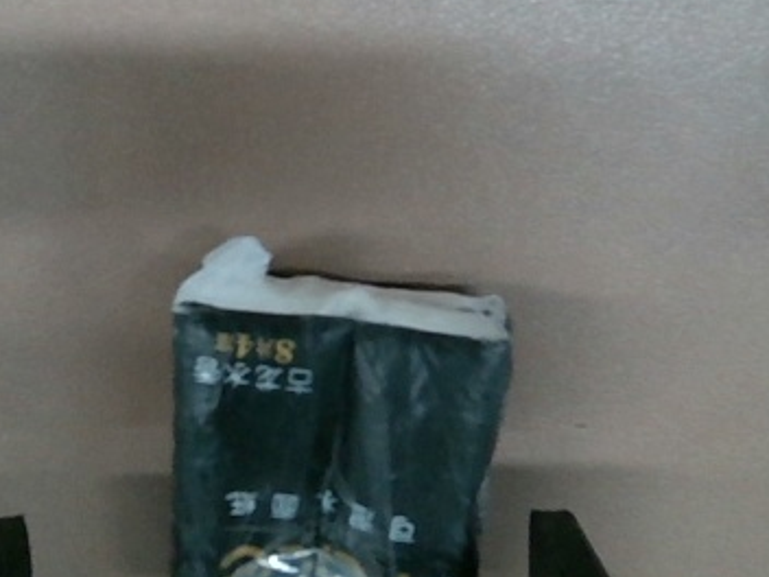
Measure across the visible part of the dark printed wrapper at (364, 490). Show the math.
Actual size ≈ 4.7 cm
Edge pixels: (172, 480), (484, 497)
Size in the image = √((484 - 172)² + (497 - 480)²) = 312 px
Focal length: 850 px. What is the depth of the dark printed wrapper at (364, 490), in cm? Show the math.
Distance from the camera = focal length × actual size / size in the image = 850 × 4.7 / 312 = 12.8 cm
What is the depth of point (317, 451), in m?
0.12
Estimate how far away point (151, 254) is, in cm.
14.6
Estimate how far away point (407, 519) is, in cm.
12.4
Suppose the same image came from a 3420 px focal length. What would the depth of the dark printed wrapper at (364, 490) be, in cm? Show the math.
Distance from the camera = focal length × actual size / size in the image = 3420 × 4.7 / 312 = 51.5 cm
